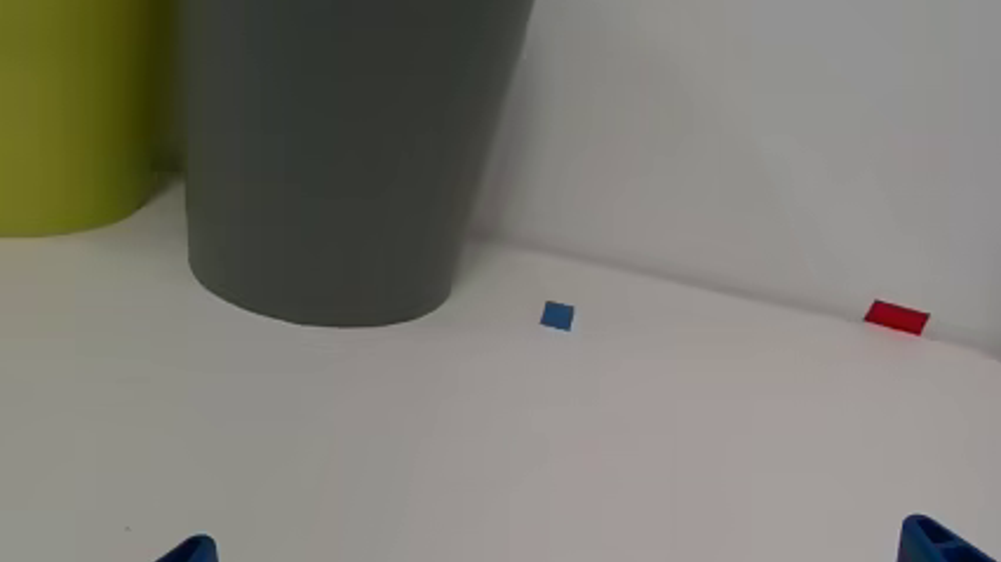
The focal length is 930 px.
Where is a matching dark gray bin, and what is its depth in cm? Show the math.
Position in the image: (341, 92)
Edge pixels: (182, 69), (493, 135)
Size in the image = √((493 - 182)² + (135 - 69)²) = 318 px
True size ≈ 16.2 cm
Depth = focal length × true size / size in the image = 930 × 16.2 / 318 = 47.4 cm
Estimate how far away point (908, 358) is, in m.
0.644
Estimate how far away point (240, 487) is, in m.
0.363
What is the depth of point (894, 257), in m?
0.672
